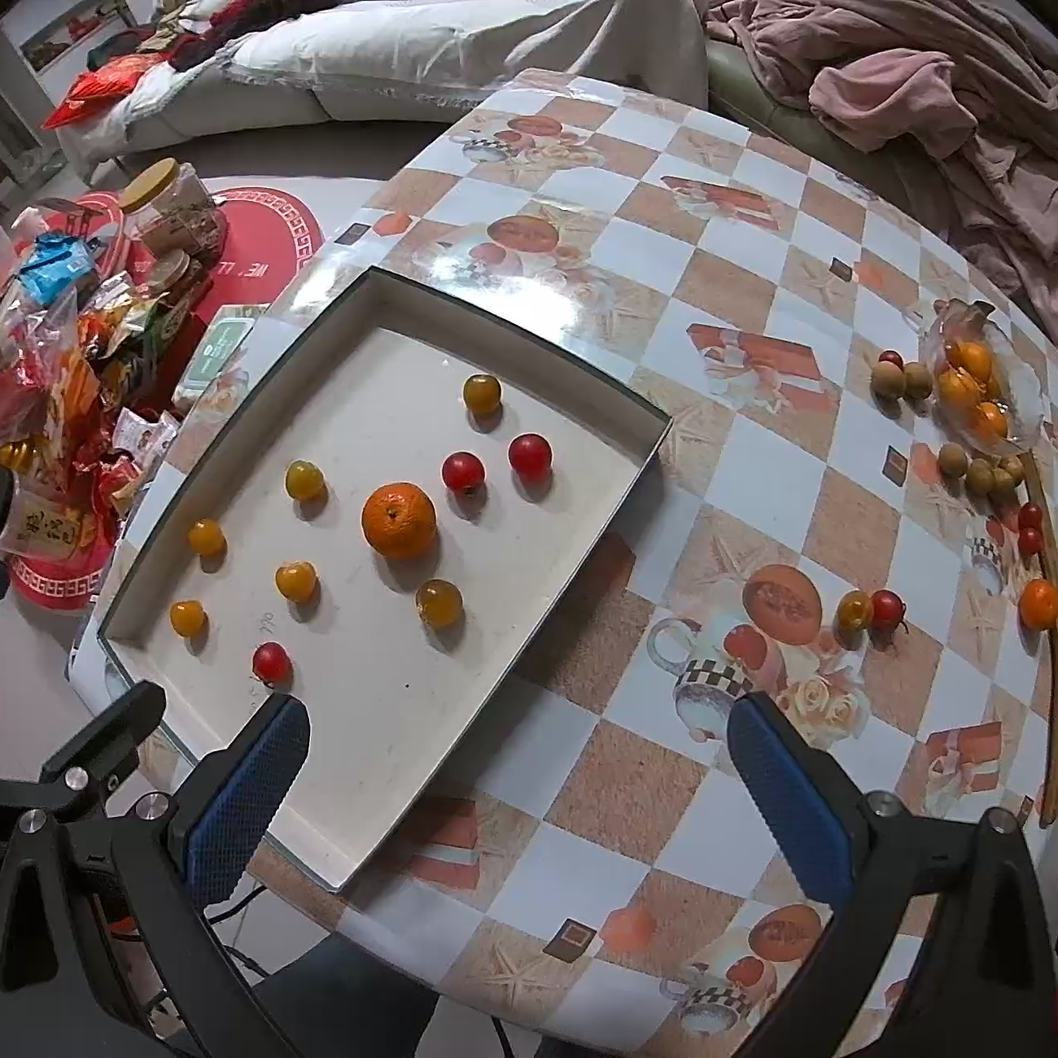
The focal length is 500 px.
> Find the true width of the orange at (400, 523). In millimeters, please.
36 mm.
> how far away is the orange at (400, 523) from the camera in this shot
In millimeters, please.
229 mm.
